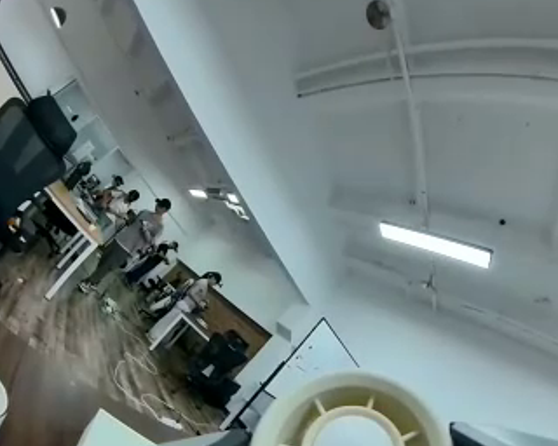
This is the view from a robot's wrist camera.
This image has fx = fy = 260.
Please verify whether the lens is less than 1000 centimetres from the spot at (229, 262). True or false?
Answer:
True
Is the spot at (152, 171) less than 300 centimetres out from the lens? True or false?
Answer:
False
How far is the spot at (398, 312) from me, looking through this camera in cm? A rough figure will do. Don't use digits.
Answer:
Three hundred thirty centimetres
Find the distance between the spot at (168, 248) and the camera. [cm] A rough figure will do. Don't use digits.
Answer:
Five hundred forty-nine centimetres
How far does the camera sit from the spot at (431, 150) in cm? A rough figure will do. Don't use digits.
Answer:
Two hundred forty-eight centimetres
